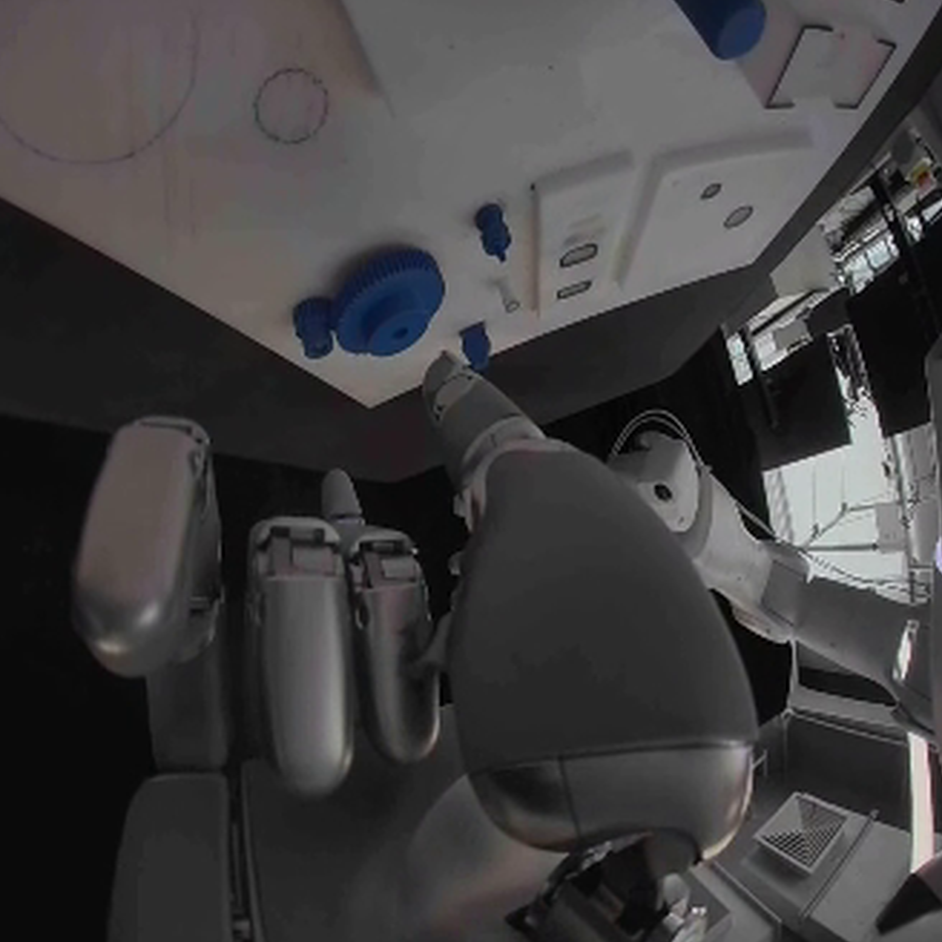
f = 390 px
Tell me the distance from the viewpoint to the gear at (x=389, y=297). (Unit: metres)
0.183 metres
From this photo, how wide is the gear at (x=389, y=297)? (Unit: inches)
2.3 inches
